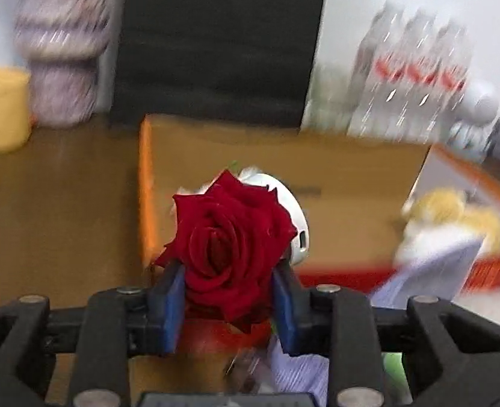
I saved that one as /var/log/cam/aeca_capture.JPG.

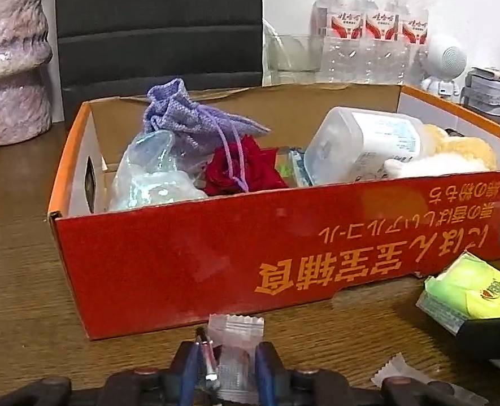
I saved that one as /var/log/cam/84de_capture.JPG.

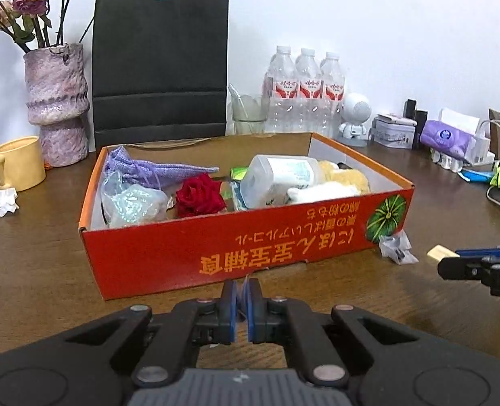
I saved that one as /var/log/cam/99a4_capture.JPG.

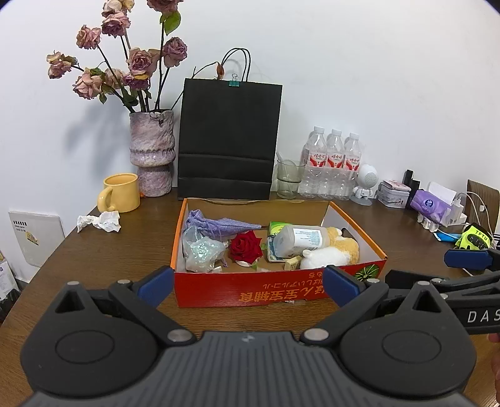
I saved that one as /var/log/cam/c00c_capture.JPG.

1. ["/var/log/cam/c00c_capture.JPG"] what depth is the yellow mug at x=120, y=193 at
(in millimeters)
I'd estimate 510 millimetres.
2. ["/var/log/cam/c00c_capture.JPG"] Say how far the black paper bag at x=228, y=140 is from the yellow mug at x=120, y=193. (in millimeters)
About 302 millimetres, straight-line.
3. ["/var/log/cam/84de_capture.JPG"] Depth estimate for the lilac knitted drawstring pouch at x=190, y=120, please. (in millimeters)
Roughly 267 millimetres.
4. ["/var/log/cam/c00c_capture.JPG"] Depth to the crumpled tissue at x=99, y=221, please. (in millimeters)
It's 453 millimetres away.
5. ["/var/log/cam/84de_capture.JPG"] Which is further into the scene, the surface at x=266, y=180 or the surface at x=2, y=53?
Looks like the surface at x=2, y=53.
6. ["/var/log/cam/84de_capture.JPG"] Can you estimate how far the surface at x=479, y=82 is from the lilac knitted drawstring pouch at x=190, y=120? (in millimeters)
Best guess: 661 millimetres.
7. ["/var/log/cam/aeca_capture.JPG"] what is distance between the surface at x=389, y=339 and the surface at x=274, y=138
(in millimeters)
Approximately 365 millimetres.
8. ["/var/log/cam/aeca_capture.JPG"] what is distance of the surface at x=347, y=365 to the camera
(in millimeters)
73 millimetres.
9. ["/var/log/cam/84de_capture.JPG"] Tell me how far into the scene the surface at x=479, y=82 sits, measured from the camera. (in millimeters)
694 millimetres from the camera.
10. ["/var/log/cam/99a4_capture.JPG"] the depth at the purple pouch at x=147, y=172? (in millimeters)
It's 306 millimetres away.
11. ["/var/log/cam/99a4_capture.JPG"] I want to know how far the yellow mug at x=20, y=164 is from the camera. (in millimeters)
I'd estimate 395 millimetres.
